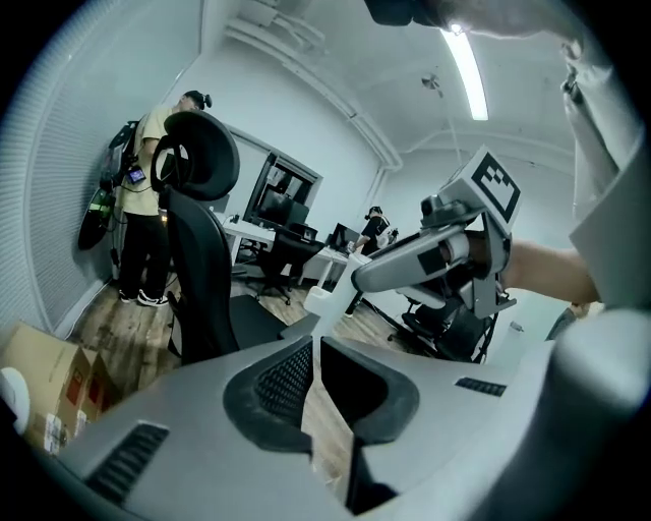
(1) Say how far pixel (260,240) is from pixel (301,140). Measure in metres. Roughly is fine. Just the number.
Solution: 1.5
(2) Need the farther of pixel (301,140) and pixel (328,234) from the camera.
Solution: pixel (328,234)
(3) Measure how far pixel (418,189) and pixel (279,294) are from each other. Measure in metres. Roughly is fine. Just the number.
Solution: 3.0
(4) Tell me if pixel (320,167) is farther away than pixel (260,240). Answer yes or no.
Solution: yes
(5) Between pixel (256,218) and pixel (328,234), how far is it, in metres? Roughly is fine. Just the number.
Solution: 1.3
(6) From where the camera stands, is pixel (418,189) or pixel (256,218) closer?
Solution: pixel (256,218)
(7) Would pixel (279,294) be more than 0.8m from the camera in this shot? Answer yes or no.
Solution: yes
